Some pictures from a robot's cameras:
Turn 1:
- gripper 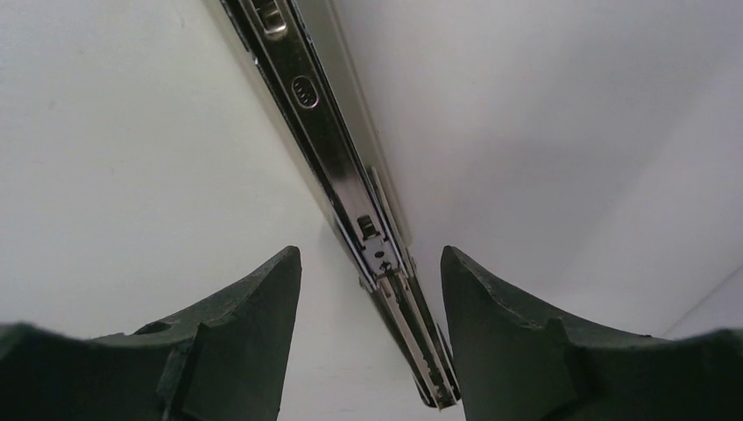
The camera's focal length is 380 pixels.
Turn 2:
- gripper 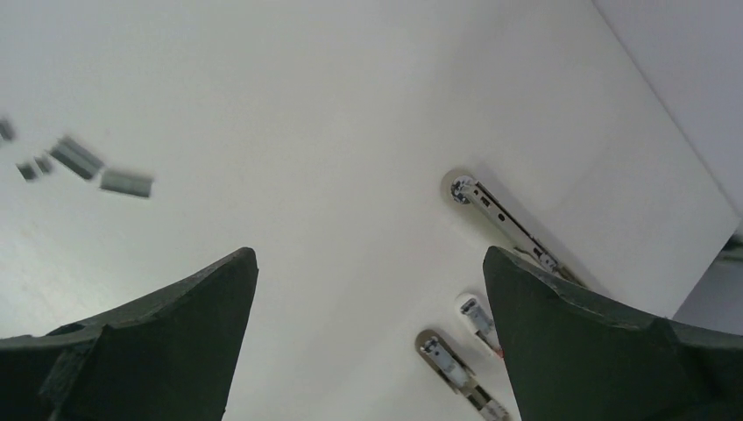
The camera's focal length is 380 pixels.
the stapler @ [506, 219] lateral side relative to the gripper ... Right.
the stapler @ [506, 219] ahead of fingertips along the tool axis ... 5 in.
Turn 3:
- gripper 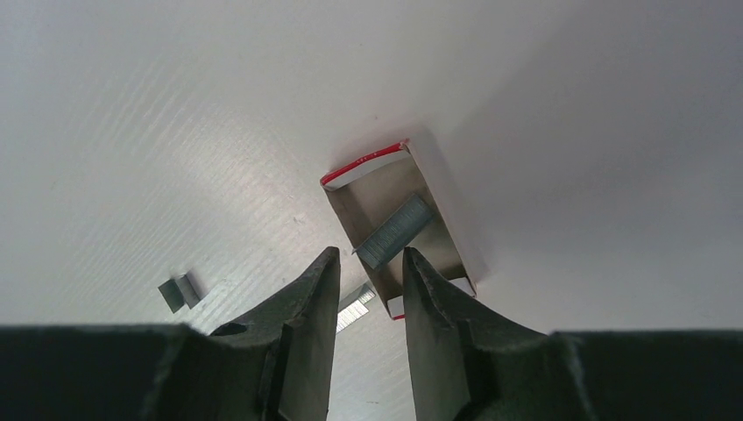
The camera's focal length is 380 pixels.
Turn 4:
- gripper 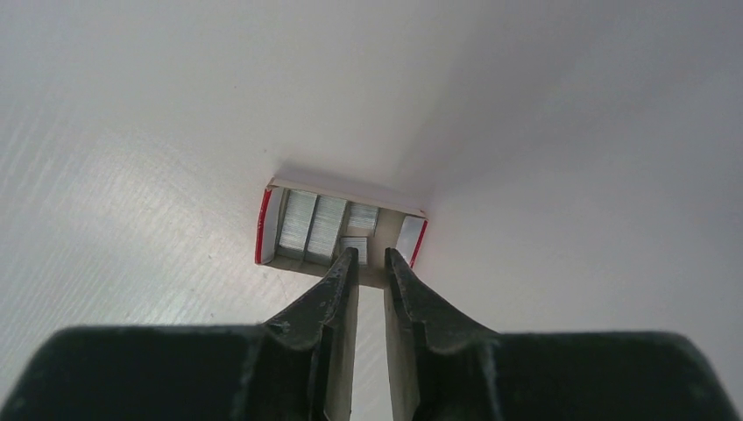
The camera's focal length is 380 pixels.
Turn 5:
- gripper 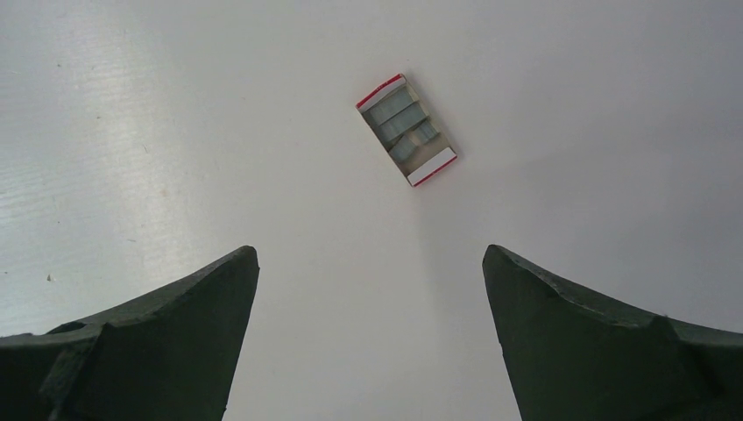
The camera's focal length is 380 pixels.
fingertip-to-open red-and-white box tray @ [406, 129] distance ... 5 in.
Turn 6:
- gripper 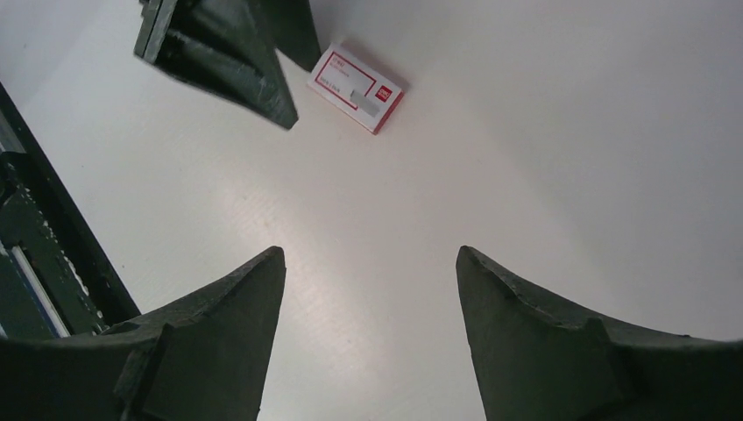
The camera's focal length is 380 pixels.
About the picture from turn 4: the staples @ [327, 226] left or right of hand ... Left.
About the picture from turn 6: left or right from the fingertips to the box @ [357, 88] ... Left.
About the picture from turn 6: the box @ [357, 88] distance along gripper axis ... 7 in.
